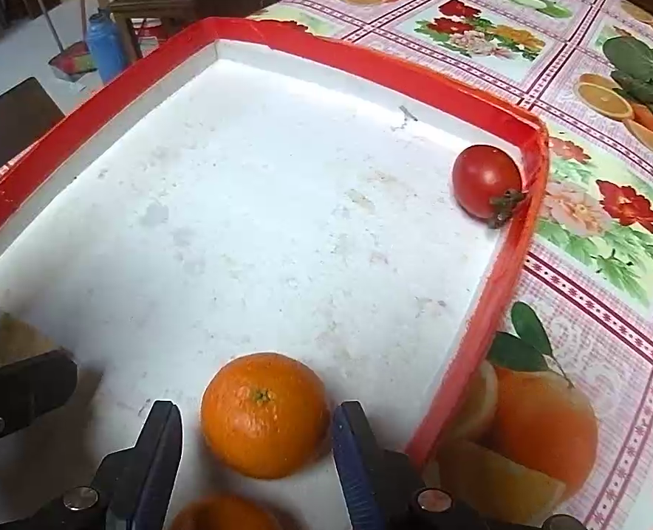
### Work out how far the spot at pixel (48, 184) is from the camera's viewpoint. [mm] Answer in a sentence.
Its depth is about 189 millimeters.

### Estimate how far from the lens the spot at pixel (114, 435) is. [mm] Tell me briefly.
Somewhere near 131 millimeters.

### Looking at this photo, is the spot at pixel (183, 128) farther from the camera than the spot at pixel (29, 60)?
nope

### Could you check which is nearer to the camera, the spot at pixel (538, 105) or the spot at pixel (623, 398)? Answer in a sentence.
Pretty sure it's the spot at pixel (623, 398).

### What is the distance between the camera and the spot at pixel (219, 507) in mm? Answer in a sentence.
The depth is 102 millimeters.

